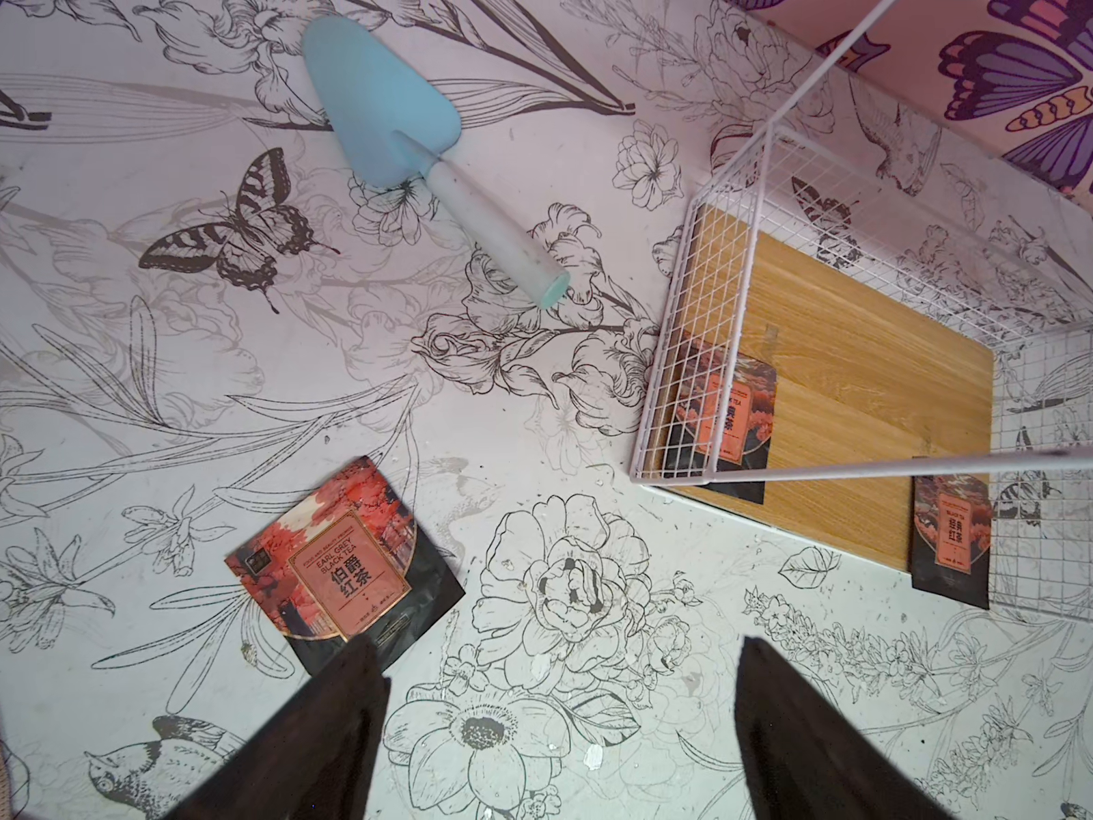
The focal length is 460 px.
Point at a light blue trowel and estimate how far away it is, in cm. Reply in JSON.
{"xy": [394, 121], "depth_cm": 27.5}
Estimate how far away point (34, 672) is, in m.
0.20
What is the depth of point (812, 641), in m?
0.31
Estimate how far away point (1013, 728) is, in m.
0.34
